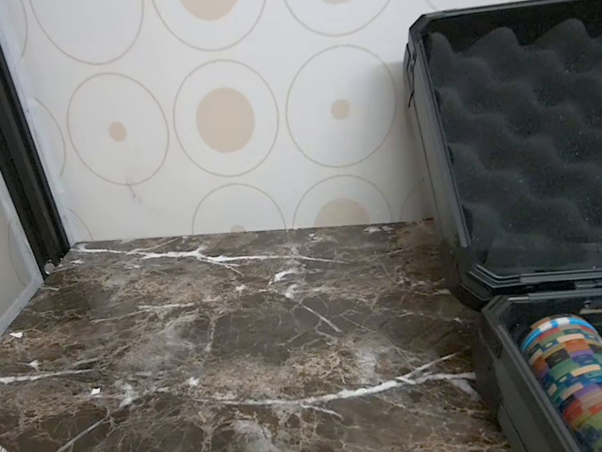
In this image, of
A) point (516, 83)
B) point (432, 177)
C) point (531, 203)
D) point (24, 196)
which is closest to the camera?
point (531, 203)

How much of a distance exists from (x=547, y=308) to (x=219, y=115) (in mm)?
330

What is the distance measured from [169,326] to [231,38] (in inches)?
9.97

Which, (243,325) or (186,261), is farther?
(186,261)

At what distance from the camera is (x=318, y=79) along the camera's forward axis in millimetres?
463

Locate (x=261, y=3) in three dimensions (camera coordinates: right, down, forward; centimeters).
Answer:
(-3.8, -18.1, 43.6)

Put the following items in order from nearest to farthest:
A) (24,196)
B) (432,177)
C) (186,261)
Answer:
(432,177) < (186,261) < (24,196)

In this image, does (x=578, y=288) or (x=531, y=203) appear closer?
(x=578, y=288)

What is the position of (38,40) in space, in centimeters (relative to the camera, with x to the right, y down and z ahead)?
(-25.0, -16.2, 44.2)

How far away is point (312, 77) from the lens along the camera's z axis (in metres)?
0.462

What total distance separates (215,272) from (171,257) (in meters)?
0.058

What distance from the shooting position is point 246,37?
447 millimetres

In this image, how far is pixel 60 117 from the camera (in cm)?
47.1

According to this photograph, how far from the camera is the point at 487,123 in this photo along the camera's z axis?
352 mm

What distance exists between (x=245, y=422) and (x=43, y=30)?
1.278 ft

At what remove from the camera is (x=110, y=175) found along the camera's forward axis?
496 mm

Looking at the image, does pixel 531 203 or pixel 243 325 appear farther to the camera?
pixel 243 325

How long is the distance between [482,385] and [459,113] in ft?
0.591

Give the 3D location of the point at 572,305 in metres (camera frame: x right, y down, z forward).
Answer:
(0.146, 0.042, 0.269)

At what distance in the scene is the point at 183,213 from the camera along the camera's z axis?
0.513 meters

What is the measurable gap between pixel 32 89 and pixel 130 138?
103 millimetres

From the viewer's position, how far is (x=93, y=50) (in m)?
0.447

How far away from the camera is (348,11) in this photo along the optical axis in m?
0.442
